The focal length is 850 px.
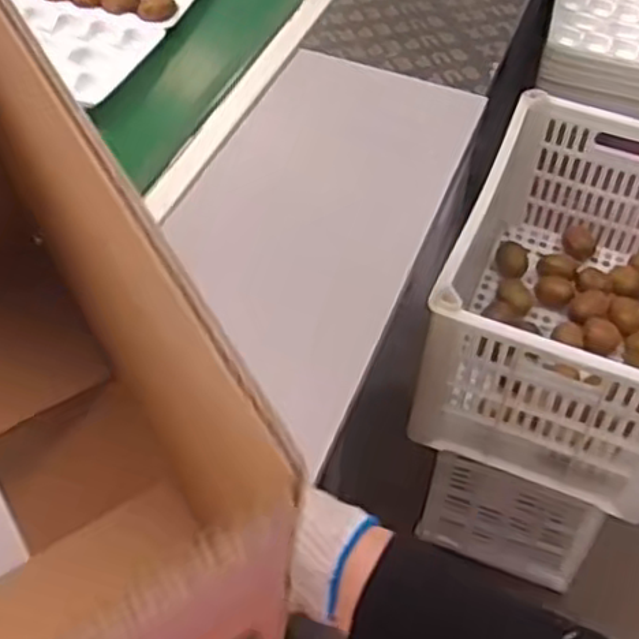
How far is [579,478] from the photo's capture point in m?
1.20

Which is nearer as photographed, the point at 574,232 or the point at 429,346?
the point at 429,346

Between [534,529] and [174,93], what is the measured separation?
103.2 cm

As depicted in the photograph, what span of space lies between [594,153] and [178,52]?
705 mm

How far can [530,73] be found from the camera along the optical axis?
191.6cm

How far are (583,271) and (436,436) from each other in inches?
16.75

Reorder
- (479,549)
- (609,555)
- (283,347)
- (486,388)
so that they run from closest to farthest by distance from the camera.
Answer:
(283,347)
(486,388)
(479,549)
(609,555)

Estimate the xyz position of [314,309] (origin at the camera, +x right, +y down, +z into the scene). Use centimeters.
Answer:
(-0.5, -1.2, 96.7)

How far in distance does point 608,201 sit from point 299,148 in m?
0.62

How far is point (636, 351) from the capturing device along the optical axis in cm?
137.7

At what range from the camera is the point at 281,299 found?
38.49 inches

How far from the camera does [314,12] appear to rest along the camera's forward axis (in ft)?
4.67

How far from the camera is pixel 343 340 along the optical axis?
0.93m

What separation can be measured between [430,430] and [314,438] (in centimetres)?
41.8

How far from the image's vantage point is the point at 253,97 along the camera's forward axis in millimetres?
1245

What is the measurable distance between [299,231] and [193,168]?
181mm

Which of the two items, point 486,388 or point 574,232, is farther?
point 574,232

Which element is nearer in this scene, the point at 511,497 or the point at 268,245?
the point at 268,245

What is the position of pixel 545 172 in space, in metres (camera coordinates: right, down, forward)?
(0.401, -0.260, 1.469)

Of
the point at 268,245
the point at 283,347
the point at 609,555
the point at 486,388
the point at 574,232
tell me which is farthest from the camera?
the point at 609,555

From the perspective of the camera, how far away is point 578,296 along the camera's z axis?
4.590 feet

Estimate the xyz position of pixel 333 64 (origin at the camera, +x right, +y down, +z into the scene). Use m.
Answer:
(0.022, -0.399, 1.307)

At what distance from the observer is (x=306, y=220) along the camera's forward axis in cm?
107.5
